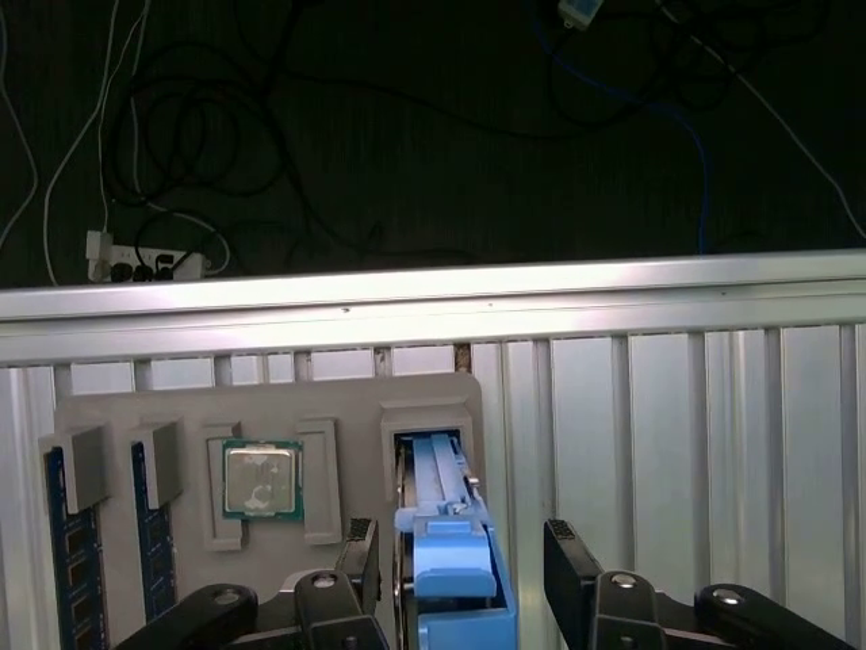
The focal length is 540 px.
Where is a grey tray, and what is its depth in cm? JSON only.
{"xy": [406, 394], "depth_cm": 26.1}
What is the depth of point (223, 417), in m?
0.257
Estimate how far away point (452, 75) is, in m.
1.083
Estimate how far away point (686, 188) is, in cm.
111.0
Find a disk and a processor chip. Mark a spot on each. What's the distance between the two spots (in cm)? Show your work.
Disk: pixel (453, 574), depth ≈ 10.8 cm
Processor chip: pixel (259, 478), depth ≈ 24.7 cm
Offset across the image ≈ 8.7 cm
Depth offset = 24.7 − 10.8 = 13.9 cm
Straight-line distance = √(offset across the image² + depth offset²) = √(8.7² + 13.9²) = 16.4 cm
